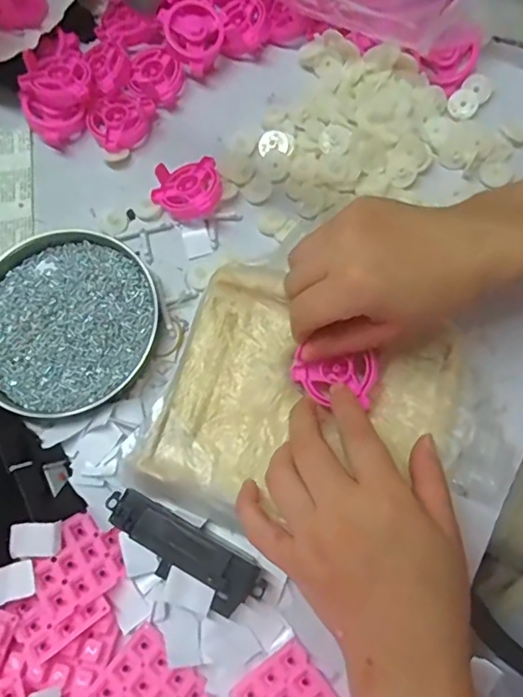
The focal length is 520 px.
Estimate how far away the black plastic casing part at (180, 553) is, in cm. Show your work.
Opposite edges: (108, 498), (262, 593)
Actual size ≈ 11.1 cm
Size in the image = √((262 - 108)² + (593 - 498)²) = 181 px
Distance from the camera = focal length × actual size / size in the image = 520 × 11.1 / 181 = 31.9 cm
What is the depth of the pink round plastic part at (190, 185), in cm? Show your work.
Opposite edges: (150, 193), (222, 193)
Actual size ≈ 5.5 cm
Size in the image = 222 - 150 = 72 px
Distance from the camera = focal length × actual size / size in the image = 520 × 5.5 / 72 = 39.7 cm
